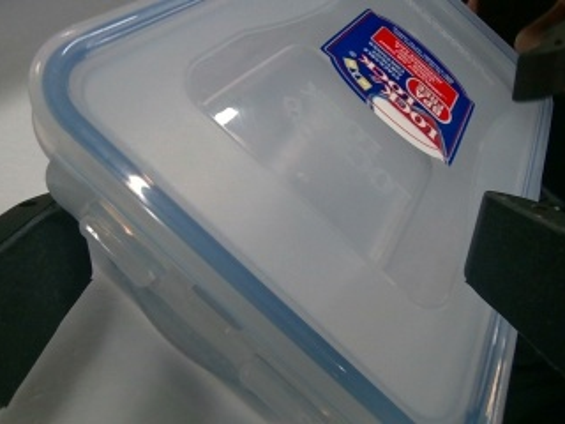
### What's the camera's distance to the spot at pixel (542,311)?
3.0 inches

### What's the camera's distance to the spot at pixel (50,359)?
4.2 inches

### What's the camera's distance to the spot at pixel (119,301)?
4.8 inches

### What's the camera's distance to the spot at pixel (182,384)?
4.7 inches

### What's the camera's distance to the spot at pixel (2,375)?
2.3 inches

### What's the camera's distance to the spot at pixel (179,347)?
4.8 inches

